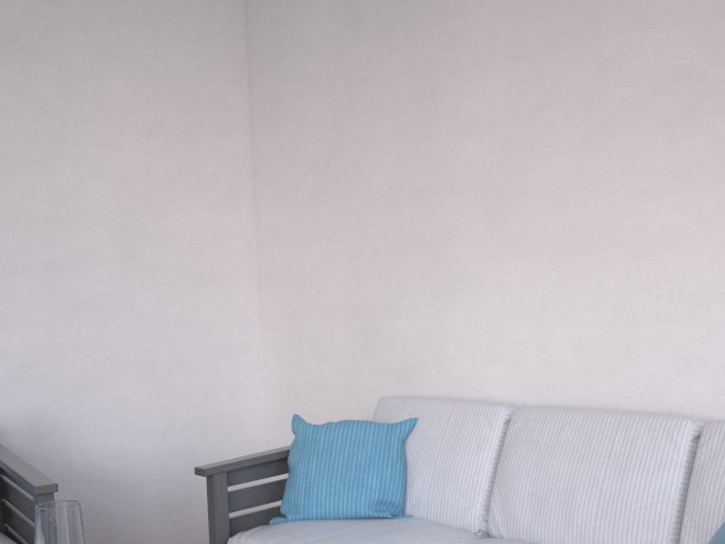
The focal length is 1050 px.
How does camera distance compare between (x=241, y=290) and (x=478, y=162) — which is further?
(x=241, y=290)

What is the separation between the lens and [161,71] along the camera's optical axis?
443 centimetres

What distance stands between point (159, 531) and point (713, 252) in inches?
103

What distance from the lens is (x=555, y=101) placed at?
3.19 metres

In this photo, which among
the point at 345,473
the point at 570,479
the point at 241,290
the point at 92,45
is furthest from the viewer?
the point at 241,290

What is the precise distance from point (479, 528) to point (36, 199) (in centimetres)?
217

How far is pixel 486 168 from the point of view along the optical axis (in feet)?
11.3

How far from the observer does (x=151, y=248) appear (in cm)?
436

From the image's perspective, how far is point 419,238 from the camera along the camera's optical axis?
373 centimetres

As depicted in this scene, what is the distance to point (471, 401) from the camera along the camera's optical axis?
10.7ft

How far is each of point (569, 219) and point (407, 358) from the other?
3.05 ft

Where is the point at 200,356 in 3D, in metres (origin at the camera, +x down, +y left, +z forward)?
(0.36, 0.69, 4.46)

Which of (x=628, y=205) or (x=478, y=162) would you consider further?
(x=478, y=162)

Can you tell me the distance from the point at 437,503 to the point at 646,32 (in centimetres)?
151

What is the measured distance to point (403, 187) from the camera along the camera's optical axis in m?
3.80

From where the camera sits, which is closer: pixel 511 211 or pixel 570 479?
pixel 570 479

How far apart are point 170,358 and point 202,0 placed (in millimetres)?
1542

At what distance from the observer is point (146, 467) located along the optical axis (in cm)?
429

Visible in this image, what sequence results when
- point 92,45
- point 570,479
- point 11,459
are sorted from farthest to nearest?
point 92,45, point 11,459, point 570,479

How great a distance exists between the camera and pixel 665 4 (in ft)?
9.36

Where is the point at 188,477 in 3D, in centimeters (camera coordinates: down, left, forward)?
(86, 73, 440)

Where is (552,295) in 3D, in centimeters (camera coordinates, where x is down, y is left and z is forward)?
(7, -59, 321)

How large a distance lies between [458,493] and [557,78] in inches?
50.8
